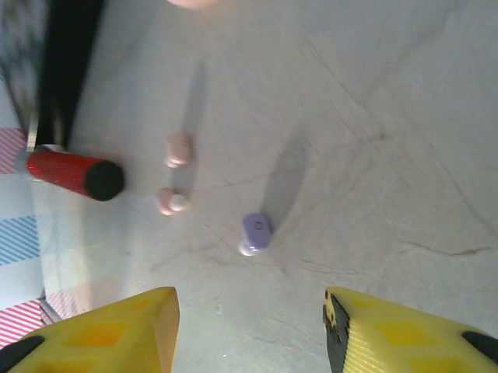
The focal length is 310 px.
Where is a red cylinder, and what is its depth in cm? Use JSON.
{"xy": [73, 172], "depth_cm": 28.7}
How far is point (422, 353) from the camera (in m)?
0.057
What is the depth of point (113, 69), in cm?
28.7
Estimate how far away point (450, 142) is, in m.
0.111
